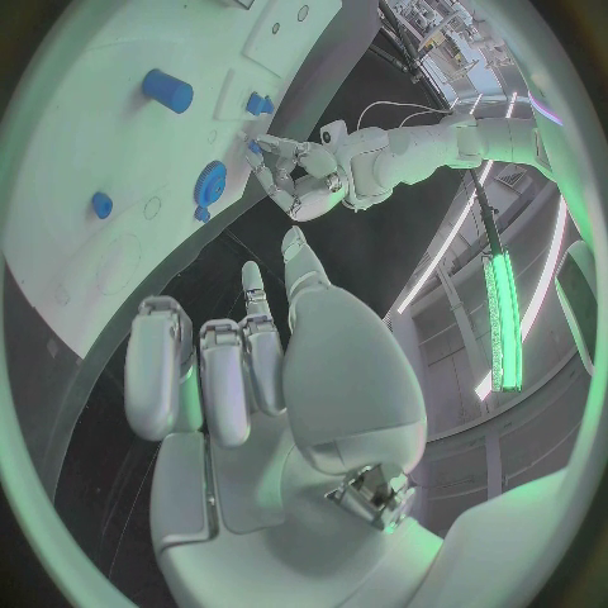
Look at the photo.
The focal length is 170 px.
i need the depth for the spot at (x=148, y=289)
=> It's roughly 21.1 cm from the lens.
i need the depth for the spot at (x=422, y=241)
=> It's roughly 87.2 cm from the lens.
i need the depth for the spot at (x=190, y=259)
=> It's roughly 31.5 cm from the lens.
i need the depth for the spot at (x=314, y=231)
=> It's roughly 94.4 cm from the lens.
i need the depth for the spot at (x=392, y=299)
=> It's roughly 114.9 cm from the lens.
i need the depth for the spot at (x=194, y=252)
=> It's roughly 31.8 cm from the lens.
